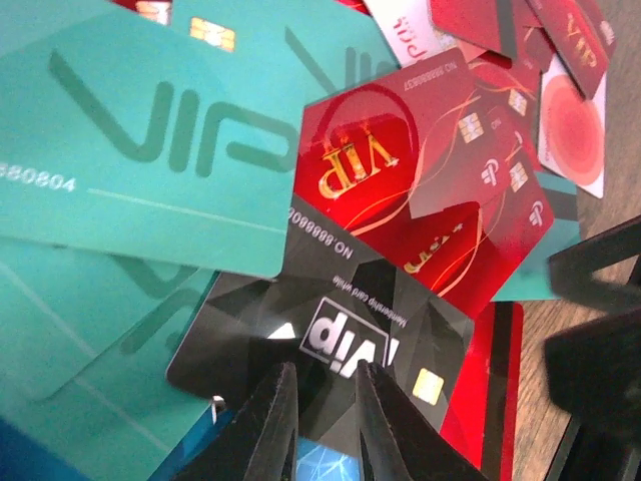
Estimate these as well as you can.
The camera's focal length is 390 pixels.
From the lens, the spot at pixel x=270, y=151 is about 0.101 m away.
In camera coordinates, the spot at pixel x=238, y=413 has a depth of 0.068 m.
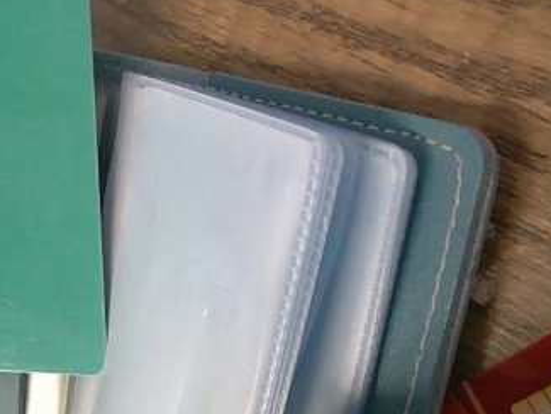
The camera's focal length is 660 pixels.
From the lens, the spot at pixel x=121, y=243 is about 0.123 m away.
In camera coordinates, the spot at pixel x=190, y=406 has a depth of 0.104 m.
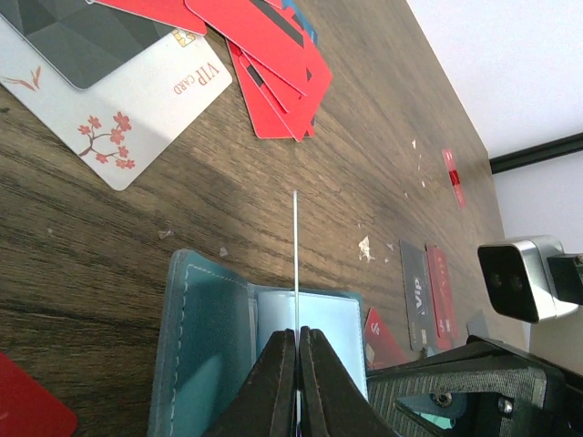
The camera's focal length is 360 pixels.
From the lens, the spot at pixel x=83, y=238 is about 0.101 m away.
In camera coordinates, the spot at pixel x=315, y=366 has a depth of 0.071 m.
